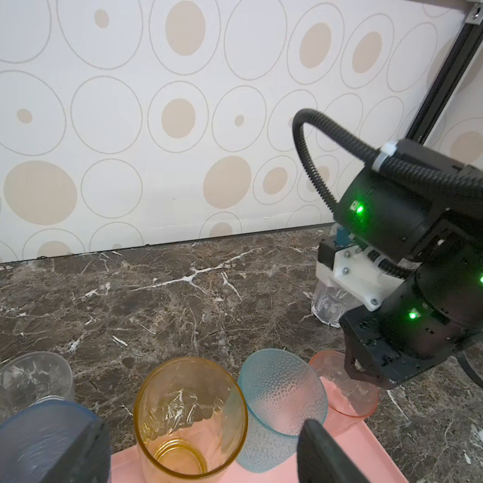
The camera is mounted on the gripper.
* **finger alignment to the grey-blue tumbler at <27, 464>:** left by 0.12 meters, then down by 0.11 meters
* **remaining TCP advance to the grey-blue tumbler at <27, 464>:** 0.07 meters
